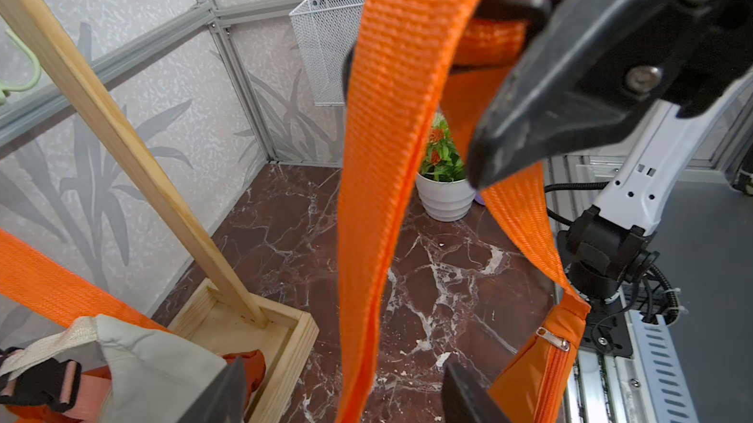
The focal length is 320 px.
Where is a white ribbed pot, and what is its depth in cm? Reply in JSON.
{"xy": [446, 199], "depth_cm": 59.9}
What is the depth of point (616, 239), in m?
0.396
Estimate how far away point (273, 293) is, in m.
0.622
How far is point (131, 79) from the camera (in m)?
0.620
